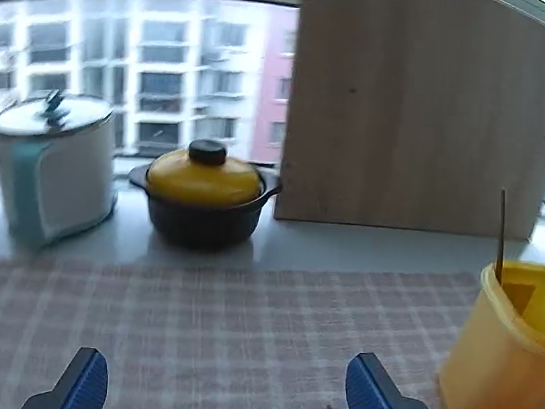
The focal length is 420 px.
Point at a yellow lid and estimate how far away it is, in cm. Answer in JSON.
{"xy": [196, 175], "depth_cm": 49.5}
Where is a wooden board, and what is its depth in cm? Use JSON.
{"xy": [428, 99], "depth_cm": 53.5}
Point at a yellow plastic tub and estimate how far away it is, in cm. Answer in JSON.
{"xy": [507, 370], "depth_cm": 26.9}
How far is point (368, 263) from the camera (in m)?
0.544
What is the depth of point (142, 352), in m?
0.382
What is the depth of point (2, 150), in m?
0.444
